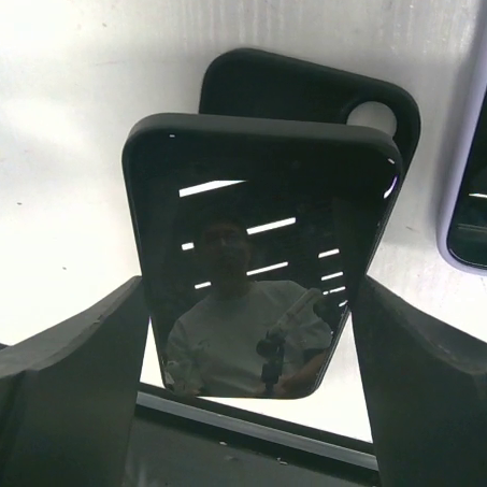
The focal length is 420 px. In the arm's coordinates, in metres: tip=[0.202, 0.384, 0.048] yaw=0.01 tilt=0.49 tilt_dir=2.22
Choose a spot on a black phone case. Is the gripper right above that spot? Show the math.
Black phone case: pixel (248, 83)
Going straight down, the gripper lands at: (252, 284)
Error right in the picture ≈ -0.009 m
Error up in the picture ≈ 0.063 m
Picture right, in the arm's axes = (cos(yaw), sin(yaw)) = (cos(0.01), sin(0.01)) = (1.000, 0.010)
Picture up, in the arm's axes = (-sin(yaw), cos(yaw)) = (-0.010, 1.000)
Move = error right × picture right + error up × picture up = -0.009 × (1.000, 0.010) + 0.063 × (-0.010, 1.000) = (-0.010, 0.063) m
New position = tip + move = (0.202, 0.384) + (-0.010, 0.063) = (0.192, 0.447) m
Distance to move = √((-0.010)² + 0.063²) = 0.064 m
Lined up (within 0.02 m)? 0.064 ≥ 0.02, so no
